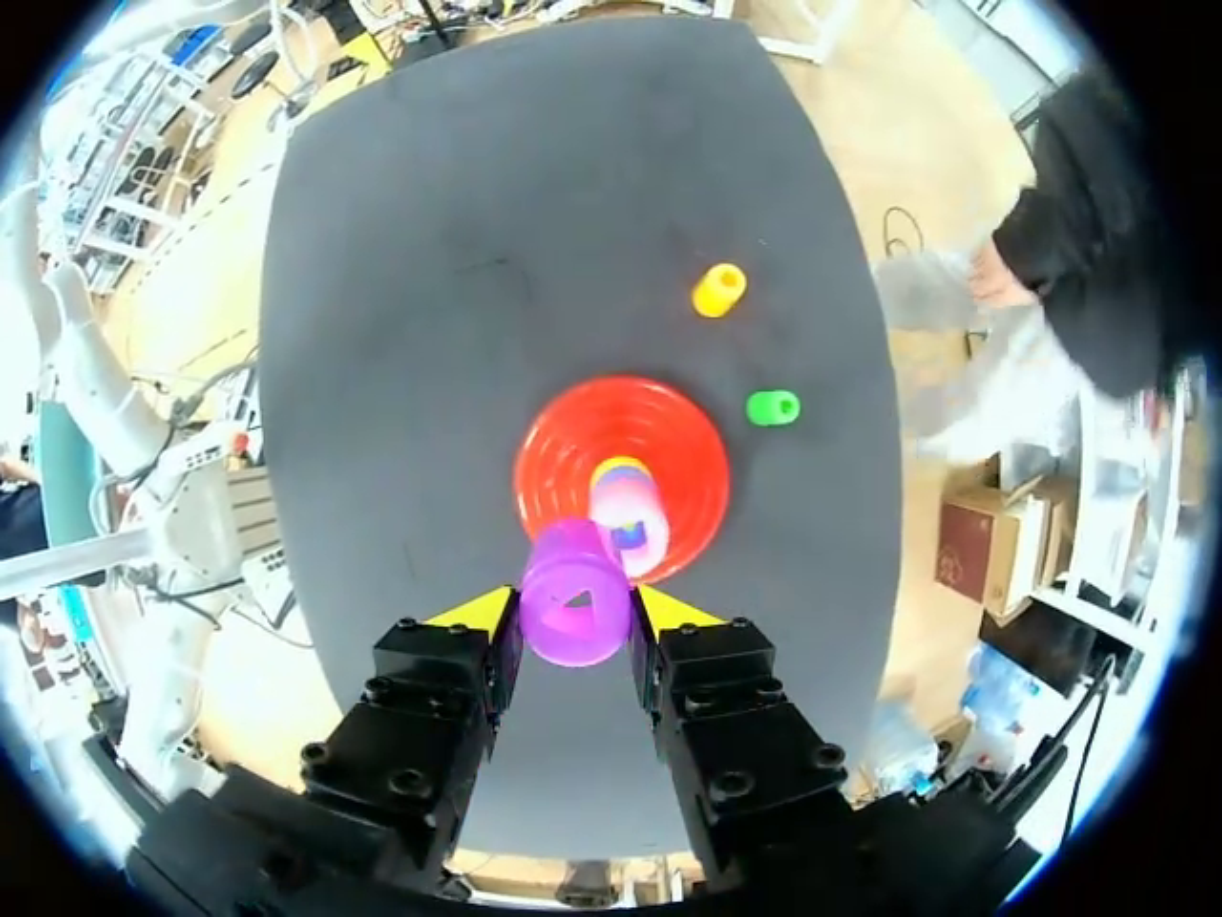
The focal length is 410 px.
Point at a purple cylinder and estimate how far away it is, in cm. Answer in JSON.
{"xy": [587, 600], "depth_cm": 11.1}
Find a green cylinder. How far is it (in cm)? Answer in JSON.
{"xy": [770, 409], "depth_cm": 28.1}
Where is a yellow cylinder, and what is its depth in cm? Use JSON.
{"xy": [718, 291], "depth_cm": 27.3}
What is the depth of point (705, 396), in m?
0.32
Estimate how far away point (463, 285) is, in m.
0.33
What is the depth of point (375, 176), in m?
0.33
